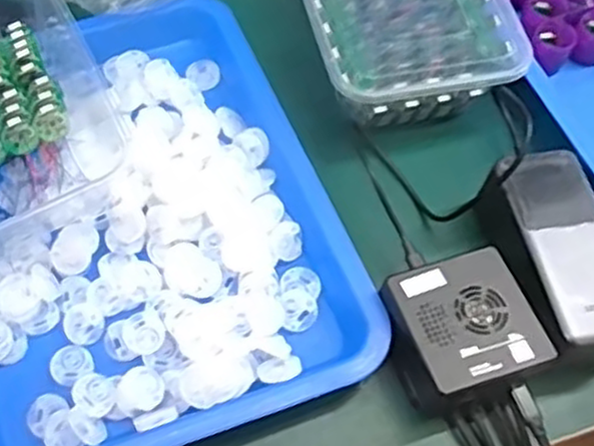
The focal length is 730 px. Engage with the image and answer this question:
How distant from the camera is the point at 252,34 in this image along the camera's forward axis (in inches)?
24.14

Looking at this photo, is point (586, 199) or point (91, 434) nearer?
point (91, 434)

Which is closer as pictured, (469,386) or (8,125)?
(469,386)

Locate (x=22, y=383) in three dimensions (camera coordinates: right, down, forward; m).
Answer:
(-0.171, 0.100, 0.435)

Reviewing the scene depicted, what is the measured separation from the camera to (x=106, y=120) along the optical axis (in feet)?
1.686

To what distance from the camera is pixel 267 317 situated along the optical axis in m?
0.459

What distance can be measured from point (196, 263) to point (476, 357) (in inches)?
7.05

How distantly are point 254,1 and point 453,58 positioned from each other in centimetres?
19.1

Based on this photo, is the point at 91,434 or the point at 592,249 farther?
the point at 592,249

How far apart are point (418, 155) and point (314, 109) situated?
86 mm

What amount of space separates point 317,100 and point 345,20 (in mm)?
65

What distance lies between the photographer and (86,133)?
50.2cm

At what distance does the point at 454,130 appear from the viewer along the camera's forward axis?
0.568m

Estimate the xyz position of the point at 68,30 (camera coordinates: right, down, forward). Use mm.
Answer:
(-176, -148, 543)

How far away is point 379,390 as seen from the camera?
1.515 ft

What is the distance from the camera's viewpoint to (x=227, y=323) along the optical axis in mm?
452

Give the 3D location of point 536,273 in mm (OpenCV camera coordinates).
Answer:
(143, 31, 465)

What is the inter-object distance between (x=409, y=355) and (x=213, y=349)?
0.126 metres

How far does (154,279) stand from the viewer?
1.532 feet

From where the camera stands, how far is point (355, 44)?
0.528 m

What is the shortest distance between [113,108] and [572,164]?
1.025ft
